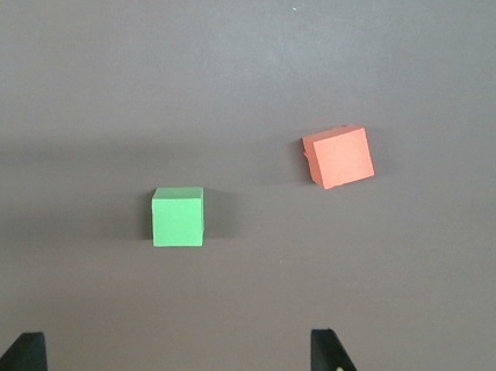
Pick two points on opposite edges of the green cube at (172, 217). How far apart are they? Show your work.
True size: about 6.2 cm
Edges: (151, 217), (203, 217)
Size in pixels = 203 - 151 = 52 px
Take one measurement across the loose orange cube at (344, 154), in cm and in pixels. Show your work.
True size: about 7.4 cm
Edges: (308, 165), (368, 148)
Size in pixels = sqrt((368 - 308)^2 + (165 - 148)^2) = 62 px
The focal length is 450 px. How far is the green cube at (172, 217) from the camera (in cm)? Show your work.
Depth = focal length * true size / size in pixels = 450 * 6.2 / 52 = 53.7 cm
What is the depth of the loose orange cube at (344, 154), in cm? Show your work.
Depth = focal length * true size / size in pixels = 450 * 7.4 / 62 = 53.7 cm
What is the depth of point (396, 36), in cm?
55.2
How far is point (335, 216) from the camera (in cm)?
59.6
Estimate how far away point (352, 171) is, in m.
0.524
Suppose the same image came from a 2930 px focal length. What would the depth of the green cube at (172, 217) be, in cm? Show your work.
Depth = focal length * true size / size in pixels = 2930 * 6.2 / 52 = 349.3 cm
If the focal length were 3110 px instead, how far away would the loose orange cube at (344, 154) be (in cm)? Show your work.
Depth = focal length * true size / size in pixels = 3110 * 7.4 / 62 = 371.2 cm
